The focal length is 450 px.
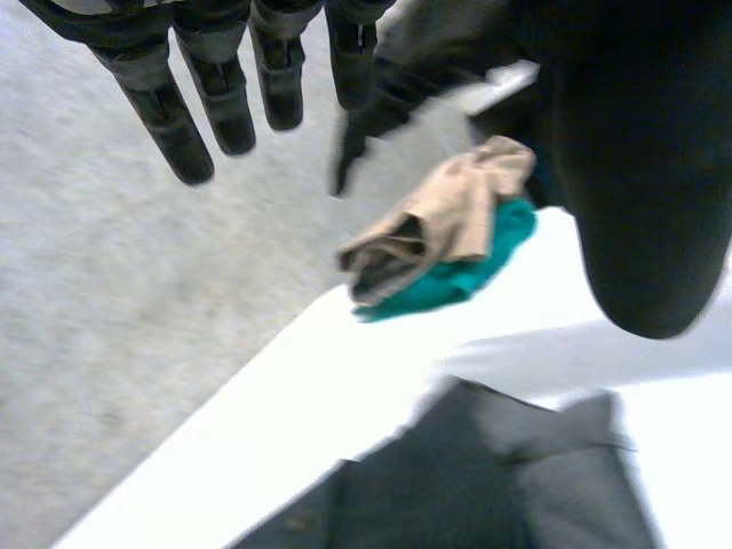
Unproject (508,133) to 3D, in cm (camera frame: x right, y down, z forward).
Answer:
(54.1, -55.7, 171.4)

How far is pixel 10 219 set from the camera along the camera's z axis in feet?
1.813

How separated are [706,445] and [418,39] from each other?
225 millimetres

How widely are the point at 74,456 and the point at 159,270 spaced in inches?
10.53

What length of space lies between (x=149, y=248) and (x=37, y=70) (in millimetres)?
282

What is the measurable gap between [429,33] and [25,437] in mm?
601

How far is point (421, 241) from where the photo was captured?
19.09 inches

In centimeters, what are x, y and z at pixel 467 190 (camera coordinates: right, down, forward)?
(10.9, -9.6, 48.9)

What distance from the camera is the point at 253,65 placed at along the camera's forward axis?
899 millimetres

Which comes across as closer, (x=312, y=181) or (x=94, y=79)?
(x=94, y=79)

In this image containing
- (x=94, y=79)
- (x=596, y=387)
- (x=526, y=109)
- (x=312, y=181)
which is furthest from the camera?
(x=526, y=109)

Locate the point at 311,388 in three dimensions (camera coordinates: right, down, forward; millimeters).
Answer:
(-61, 121, 494)

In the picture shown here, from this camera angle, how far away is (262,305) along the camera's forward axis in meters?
0.786

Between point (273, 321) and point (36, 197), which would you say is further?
point (273, 321)

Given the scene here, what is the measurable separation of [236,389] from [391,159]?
755 millimetres

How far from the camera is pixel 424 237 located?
480 millimetres

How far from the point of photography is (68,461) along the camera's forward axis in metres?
0.534

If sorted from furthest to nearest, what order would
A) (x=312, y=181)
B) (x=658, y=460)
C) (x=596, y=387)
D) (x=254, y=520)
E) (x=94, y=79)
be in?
(x=312, y=181)
(x=94, y=79)
(x=254, y=520)
(x=596, y=387)
(x=658, y=460)

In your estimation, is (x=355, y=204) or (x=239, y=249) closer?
(x=239, y=249)

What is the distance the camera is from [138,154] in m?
0.692

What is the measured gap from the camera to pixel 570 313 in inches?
13.71

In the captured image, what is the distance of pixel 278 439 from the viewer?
1.403ft

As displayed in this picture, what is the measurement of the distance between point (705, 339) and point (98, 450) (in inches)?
25.14
